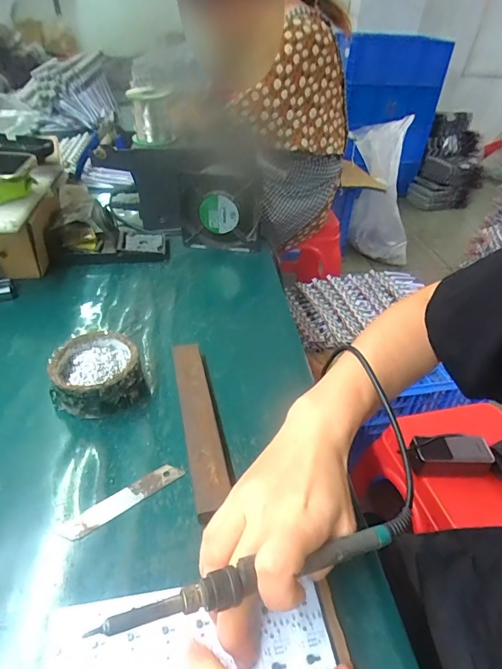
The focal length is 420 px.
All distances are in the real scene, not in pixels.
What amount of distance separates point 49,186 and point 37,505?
463 mm

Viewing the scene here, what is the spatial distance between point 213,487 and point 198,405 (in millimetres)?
93

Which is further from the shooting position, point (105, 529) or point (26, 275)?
point (26, 275)

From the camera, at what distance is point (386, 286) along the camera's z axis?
3.798ft

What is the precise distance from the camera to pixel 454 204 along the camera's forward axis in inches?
102.17

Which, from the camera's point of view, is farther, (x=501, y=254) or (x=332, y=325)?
(x=332, y=325)

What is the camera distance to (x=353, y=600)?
0.927 feet

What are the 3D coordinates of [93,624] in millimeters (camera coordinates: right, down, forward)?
(-98, 181, 263)

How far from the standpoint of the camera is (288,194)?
3.905ft

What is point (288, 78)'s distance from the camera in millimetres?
954

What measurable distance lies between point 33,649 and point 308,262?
176.0 cm

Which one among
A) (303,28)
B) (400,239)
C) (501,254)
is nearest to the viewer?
(501,254)

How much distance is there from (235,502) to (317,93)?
100.8cm

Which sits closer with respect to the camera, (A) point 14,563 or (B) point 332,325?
(A) point 14,563

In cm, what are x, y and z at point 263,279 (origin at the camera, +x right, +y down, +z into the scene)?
(1.9, -8.0, 61.8)

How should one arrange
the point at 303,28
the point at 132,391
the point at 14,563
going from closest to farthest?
the point at 14,563
the point at 132,391
the point at 303,28

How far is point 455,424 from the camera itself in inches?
33.66

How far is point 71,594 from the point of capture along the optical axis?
11.22 inches

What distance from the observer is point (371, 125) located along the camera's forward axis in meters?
2.21

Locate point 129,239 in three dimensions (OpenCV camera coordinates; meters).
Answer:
(-0.187, -0.146, 0.649)

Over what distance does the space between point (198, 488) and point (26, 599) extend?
0.13 metres

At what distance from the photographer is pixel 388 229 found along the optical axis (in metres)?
2.09

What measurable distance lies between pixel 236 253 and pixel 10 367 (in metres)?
0.35
